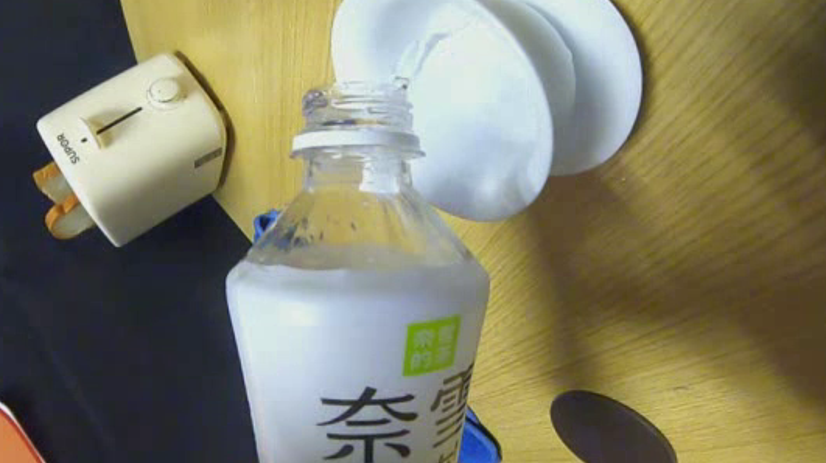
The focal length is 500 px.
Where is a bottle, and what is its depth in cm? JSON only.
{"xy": [355, 285], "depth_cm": 8.6}
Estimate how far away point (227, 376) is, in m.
0.504
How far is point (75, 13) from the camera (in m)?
0.487
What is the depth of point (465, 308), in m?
0.090
